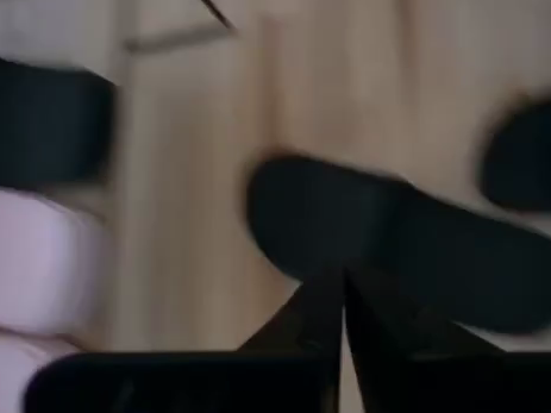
Q1. Tell me the distance from the viewpoint to the point at (323, 91). [cm] Tell me briefly.
A1. Looks like 36.6 cm.

Q2. Judging by depth only, is the point at (187, 151) nearer to the viewer than the point at (298, 155)?
A2. no

Q3. The point at (236, 262) further away than the point at (488, 268)?
A3. yes

Q4. In this picture, how far from the camera is the point at (125, 62)? [cm] Tell me briefly.
A4. About 47.7 cm.

